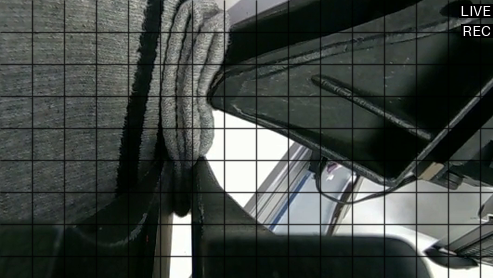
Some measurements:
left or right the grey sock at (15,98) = left
